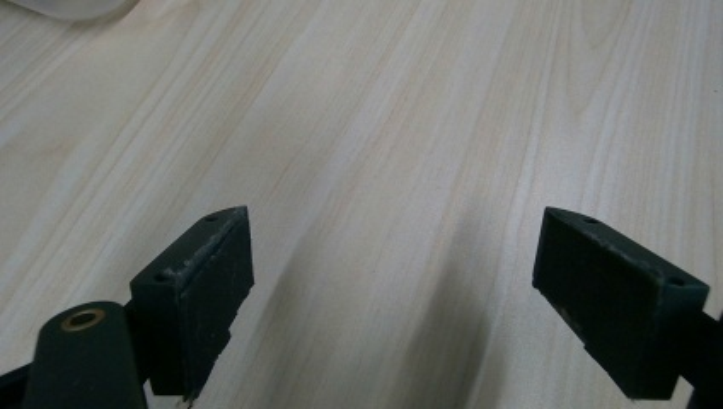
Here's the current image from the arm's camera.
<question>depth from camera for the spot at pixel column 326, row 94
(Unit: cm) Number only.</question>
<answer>14.5</answer>
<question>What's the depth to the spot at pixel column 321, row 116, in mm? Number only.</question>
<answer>141</answer>
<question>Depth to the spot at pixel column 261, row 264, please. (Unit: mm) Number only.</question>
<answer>118</answer>
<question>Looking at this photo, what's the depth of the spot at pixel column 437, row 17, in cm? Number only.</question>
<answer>16.4</answer>
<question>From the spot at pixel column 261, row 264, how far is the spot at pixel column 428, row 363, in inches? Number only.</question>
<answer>2.4</answer>
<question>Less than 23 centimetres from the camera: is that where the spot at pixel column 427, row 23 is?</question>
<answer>yes</answer>
